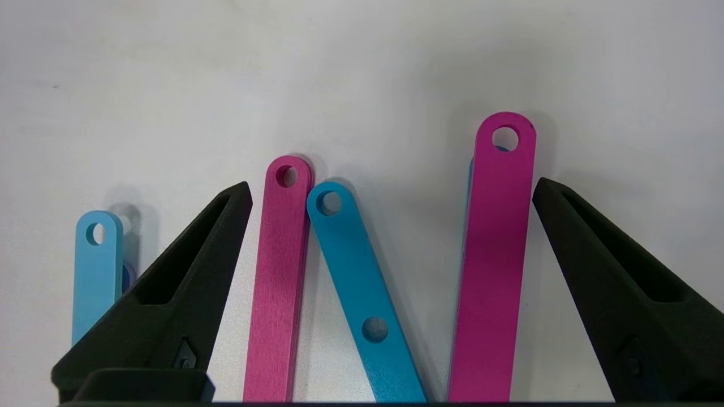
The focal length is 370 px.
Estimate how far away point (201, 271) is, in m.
0.088
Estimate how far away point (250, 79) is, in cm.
15.8
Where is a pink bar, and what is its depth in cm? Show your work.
Location: (483, 346)
Edges: (463, 255), (523, 261)
Span in the image = sqrt((523 - 463)^2 + (261 - 255)^2) = 60 px
Real span ≈ 2.0 cm
Distance = focal length * real span / span in the image = 370 * 2.0 / 60 = 12.3 cm
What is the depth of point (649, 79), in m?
0.132
